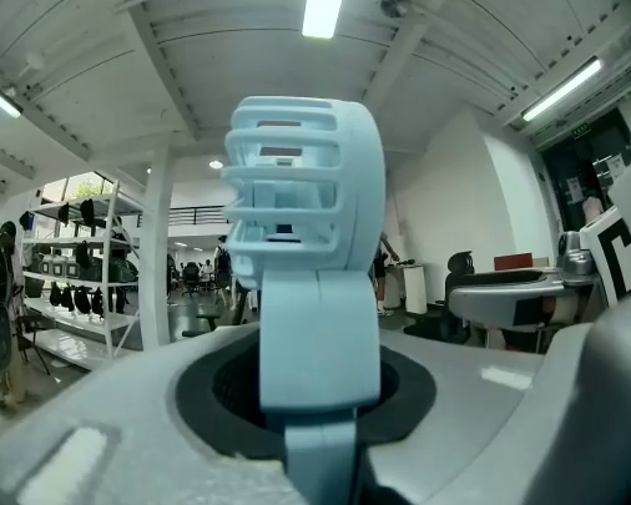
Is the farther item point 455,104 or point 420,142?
point 420,142

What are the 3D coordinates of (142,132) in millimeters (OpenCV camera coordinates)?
(-2235, -1496, 1537)

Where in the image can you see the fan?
[306, 207]

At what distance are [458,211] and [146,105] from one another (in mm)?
4010

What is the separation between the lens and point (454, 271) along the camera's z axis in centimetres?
141.0

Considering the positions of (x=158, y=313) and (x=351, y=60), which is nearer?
(x=351, y=60)

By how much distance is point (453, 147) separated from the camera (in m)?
2.00

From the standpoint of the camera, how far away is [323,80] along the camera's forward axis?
1.39 m

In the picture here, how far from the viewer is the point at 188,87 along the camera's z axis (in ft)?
3.83

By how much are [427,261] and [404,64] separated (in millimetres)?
2673

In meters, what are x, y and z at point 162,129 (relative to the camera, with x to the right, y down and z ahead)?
(-1.918, -1.513, 1.598)

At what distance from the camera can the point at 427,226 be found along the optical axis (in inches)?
108.89

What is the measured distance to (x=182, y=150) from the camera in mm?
1793

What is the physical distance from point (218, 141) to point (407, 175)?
3.04m

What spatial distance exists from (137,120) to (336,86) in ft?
7.76

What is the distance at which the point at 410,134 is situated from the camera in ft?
7.54

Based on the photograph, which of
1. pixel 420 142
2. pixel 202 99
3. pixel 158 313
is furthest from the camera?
pixel 420 142

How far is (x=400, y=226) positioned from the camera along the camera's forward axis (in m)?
3.38
